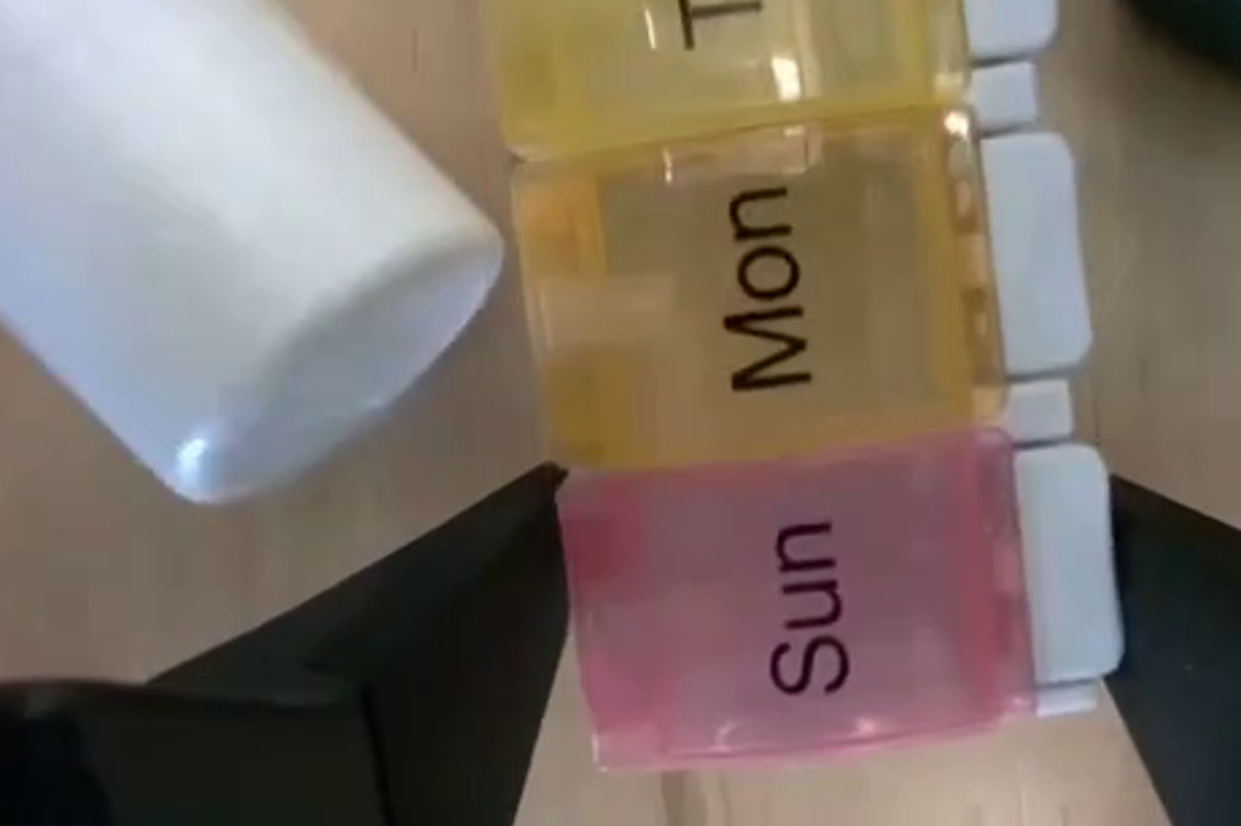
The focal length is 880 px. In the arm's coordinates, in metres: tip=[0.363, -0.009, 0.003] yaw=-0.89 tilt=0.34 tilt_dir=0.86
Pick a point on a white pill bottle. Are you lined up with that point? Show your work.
White pill bottle: at (130, 181)
Spot straight below the gripper: (823, 502)
Offset right in the picture ≈ -0.066 m
Offset up in the picture ≈ 0.035 m
Picture right, in the arm's axes = (cos(yaw), sin(yaw)) = (cos(-0.89), sin(-0.89)) = (0.629, -0.777)
Picture up, in the arm's axes = (-sin(yaw), cos(yaw)) = (0.777, 0.629)
Move = offset right · picture right + offset up · picture up = -0.066 · (0.629, -0.777) + 0.035 · (0.777, 0.629) = (-0.014, 0.073) m
Goal = tip + move = (0.363, -0.009) + (-0.014, 0.073) = (0.349, 0.064) m
Length of the move = √((-0.014)² + 0.073²) = 0.074 m
Lined up (within 0.02 m)? 0.074 ≥ 0.02, so no
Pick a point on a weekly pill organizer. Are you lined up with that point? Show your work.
Weekly pill organizer: at (776, 316)
Spot straight below the gripper: (823, 502)
Offset right in the picture ≈ -0.005 m
Offset up in the picture ≈ 0.022 m
Picture right, in the arm's axes = (cos(yaw), sin(yaw)) = (cos(-0.89), sin(-0.89)) = (0.629, -0.777)
Picture up, in the arm's axes = (-sin(yaw), cos(yaw)) = (0.777, 0.629)
Move = offset right · picture right + offset up · picture up = -0.005 · (0.629, -0.777) + 0.022 · (0.777, 0.629) = (0.014, 0.018) m
Goal = tip + move = (0.363, -0.009) + (0.014, 0.018) = (0.377, 0.009) m
Length of the move = √(0.014² + 0.018²) = 0.023 m
Lined up (within 0.02 m)? 0.023 ≥ 0.02, so no
